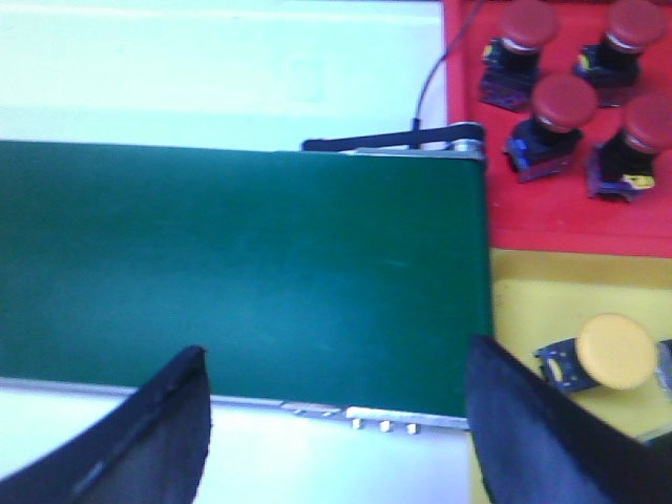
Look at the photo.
Toward the red cap at (563, 99), the red plastic tray at (542, 214) must move in the image in this vertical direction: up.
Vertical direction in the photo, the red button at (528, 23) to the red cap at (563, 99): down.
Answer: to be horizontally centred in the photo, the red plastic tray at (542, 214) moves left.
For horizontal centring in the image, the red cap at (563, 99) has to move to the left.
The correct sideways move for the gripper to avoid the red button is to the left.
